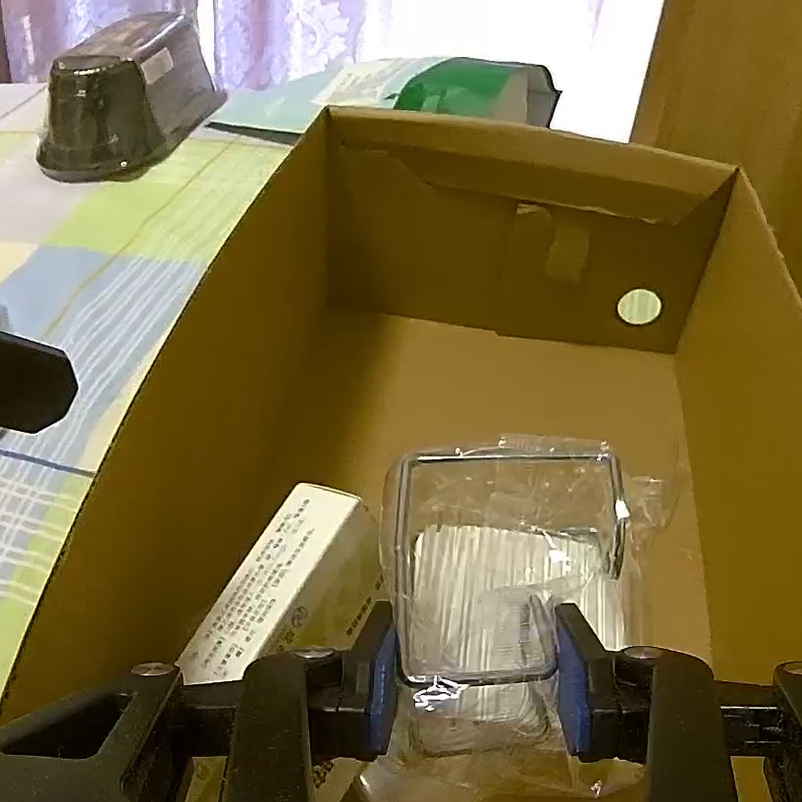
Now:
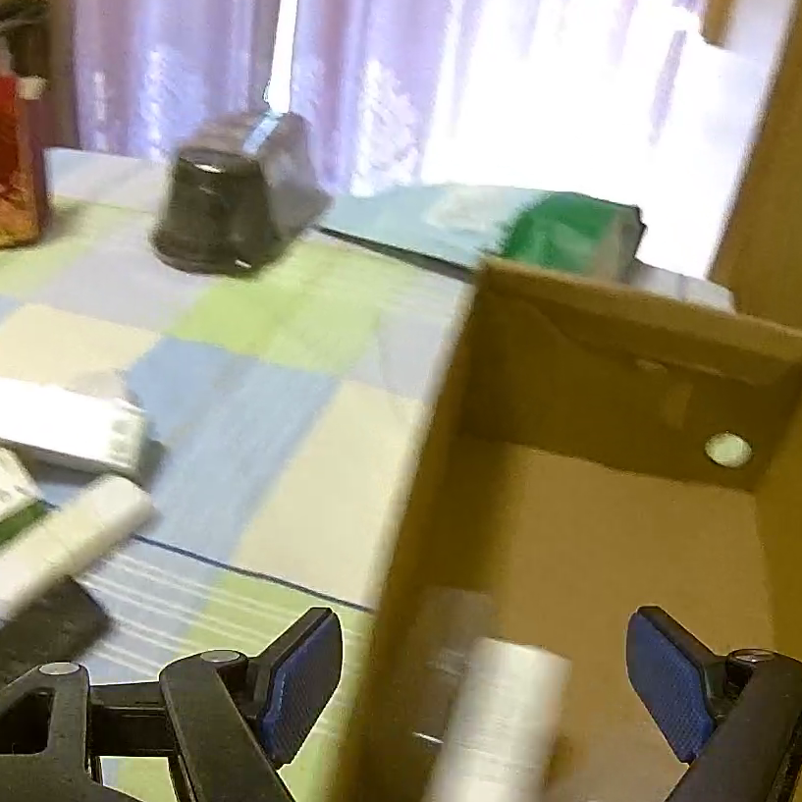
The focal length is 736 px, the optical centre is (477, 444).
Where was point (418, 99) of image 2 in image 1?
[347, 7]
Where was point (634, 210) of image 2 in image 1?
[542, 70]
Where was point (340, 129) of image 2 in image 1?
[271, 44]
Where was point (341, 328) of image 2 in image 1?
[218, 217]
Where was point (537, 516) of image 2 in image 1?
[414, 391]
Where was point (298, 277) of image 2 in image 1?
[181, 172]
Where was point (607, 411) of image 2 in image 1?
[489, 269]
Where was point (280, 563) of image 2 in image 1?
hidden
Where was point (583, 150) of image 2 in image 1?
[521, 44]
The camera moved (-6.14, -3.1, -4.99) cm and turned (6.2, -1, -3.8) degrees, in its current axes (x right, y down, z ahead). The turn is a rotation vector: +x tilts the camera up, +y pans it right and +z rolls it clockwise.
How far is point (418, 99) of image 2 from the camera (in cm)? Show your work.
Match in image 1: (347, 7)
Lens distortion: too large to triangulate
Estimated depth ≈ 143.9 cm
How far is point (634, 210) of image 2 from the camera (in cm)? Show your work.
Match in image 1: (542, 70)
Lens distortion: too large to triangulate
Estimated depth ≈ 61.3 cm
